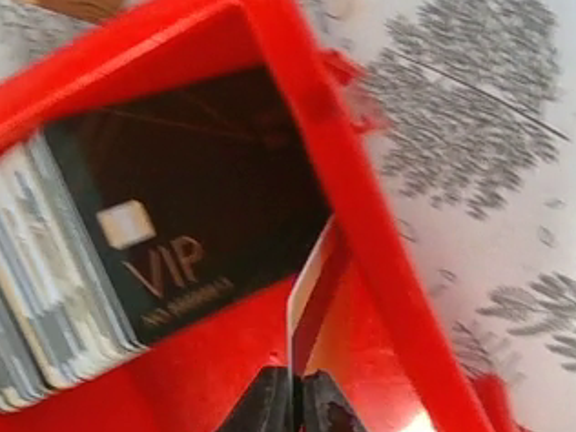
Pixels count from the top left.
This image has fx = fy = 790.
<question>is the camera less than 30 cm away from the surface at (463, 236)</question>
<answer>Yes</answer>
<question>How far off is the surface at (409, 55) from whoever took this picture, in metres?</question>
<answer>I'd estimate 0.229 m.</answer>
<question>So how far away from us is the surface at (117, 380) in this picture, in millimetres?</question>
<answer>The surface at (117, 380) sits about 240 mm away.</answer>
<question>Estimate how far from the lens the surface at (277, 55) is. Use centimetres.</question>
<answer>Somewhere near 15.6 cm.</answer>
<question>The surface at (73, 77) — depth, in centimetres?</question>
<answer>About 16.8 cm.</answer>
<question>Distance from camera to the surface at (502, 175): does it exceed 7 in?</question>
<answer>Yes</answer>
